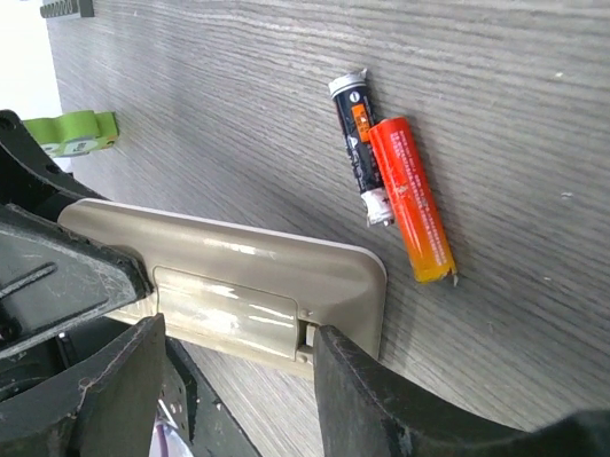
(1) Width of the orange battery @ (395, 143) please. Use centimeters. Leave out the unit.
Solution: 1.0
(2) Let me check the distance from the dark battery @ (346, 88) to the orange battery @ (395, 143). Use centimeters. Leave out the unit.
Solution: 2.3
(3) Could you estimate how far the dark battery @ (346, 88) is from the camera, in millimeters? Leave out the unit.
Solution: 135
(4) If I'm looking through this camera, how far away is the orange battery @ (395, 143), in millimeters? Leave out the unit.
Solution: 126
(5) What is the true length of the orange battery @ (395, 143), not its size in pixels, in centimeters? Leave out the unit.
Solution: 4.3
